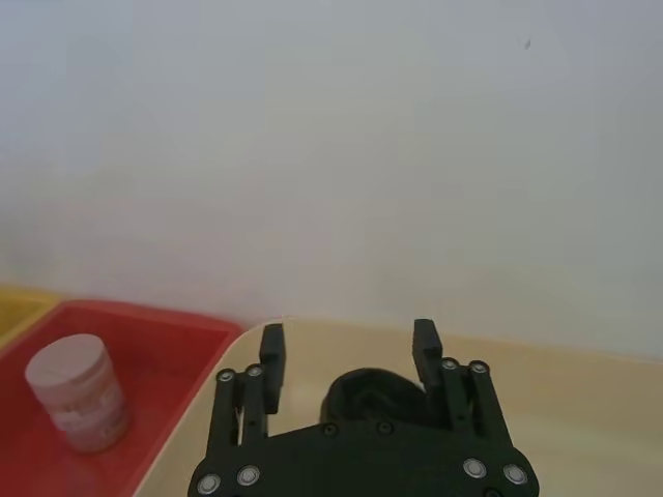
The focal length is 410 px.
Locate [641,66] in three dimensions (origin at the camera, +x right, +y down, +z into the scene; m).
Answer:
(0.149, -0.088, 0.195)

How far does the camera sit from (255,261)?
0.33m

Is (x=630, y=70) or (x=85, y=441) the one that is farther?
(x=85, y=441)

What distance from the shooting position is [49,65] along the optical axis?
0.28 metres

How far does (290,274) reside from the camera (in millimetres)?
328

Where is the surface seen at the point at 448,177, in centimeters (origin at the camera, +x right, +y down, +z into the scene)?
(7.1, -4.4, 25.3)

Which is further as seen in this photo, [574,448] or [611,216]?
[574,448]

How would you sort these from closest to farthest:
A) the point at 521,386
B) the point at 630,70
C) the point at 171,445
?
the point at 630,70 → the point at 171,445 → the point at 521,386

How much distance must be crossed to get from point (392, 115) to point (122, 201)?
8.82 inches

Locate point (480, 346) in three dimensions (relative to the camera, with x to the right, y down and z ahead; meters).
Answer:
(0.112, 0.075, 0.310)

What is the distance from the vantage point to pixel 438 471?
0.10 m

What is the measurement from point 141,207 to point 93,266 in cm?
9.4

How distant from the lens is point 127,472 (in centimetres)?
29.8

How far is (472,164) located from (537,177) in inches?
1.49

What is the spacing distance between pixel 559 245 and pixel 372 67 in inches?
6.36

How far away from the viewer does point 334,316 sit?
13.32 inches

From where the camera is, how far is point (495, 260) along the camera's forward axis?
27.7cm

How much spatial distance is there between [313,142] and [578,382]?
0.27 meters

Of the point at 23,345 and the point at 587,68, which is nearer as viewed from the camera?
the point at 587,68

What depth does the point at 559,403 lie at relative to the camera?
0.32m

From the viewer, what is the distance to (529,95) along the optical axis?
0.21 meters

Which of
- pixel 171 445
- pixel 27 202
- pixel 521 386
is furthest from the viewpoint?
pixel 27 202

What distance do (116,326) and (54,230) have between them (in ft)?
0.33
